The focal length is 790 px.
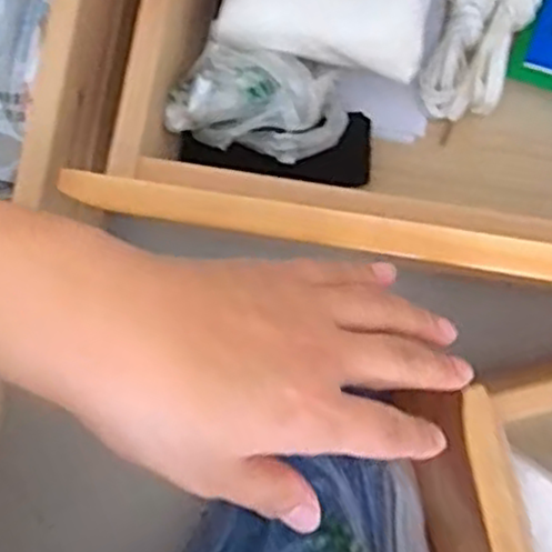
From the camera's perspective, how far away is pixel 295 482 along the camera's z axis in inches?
11.98

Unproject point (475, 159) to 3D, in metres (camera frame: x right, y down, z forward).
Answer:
(0.129, -0.075, 0.499)

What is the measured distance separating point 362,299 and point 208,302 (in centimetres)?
7.3

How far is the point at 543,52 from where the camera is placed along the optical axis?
1.566 ft

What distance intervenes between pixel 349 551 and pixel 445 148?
248 mm

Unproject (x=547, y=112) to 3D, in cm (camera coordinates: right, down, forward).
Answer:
(17.2, -10.3, 48.2)

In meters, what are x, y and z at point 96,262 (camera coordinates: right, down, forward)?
(-0.055, -0.005, 0.251)

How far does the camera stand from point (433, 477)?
0.544m

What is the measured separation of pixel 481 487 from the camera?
0.407m

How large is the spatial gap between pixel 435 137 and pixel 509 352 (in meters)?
0.187

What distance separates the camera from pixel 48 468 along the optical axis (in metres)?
0.668

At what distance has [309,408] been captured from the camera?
278 millimetres

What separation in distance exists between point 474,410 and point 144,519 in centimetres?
33.4

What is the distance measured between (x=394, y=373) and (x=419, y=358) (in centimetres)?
1.6

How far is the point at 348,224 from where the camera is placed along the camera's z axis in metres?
0.378

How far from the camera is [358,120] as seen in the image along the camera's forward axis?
493 mm

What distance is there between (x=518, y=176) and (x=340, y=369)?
260 mm

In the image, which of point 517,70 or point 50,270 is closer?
point 50,270

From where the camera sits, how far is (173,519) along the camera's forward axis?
0.648m
